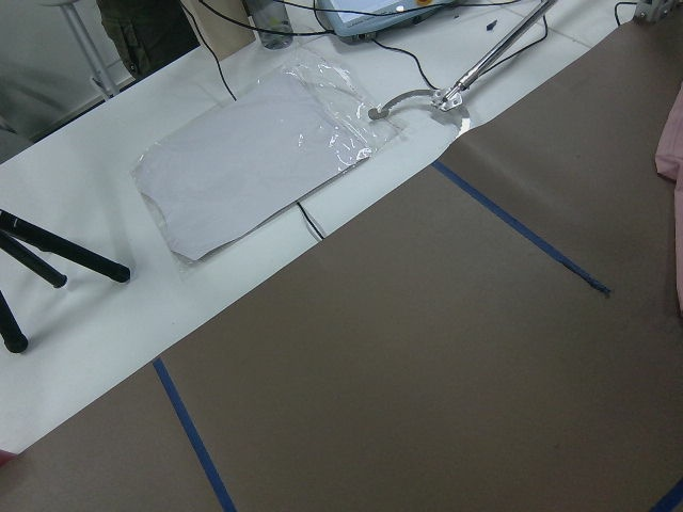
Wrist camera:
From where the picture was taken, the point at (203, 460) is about nineteen inches away.
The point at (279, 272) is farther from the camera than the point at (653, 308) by four inches.
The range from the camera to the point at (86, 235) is thirty-two inches.
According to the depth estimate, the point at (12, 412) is twenty-six inches from the camera.
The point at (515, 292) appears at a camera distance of twenty inches.
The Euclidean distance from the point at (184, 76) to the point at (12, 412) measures twenty-seven inches.
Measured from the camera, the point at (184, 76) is forty inches away.
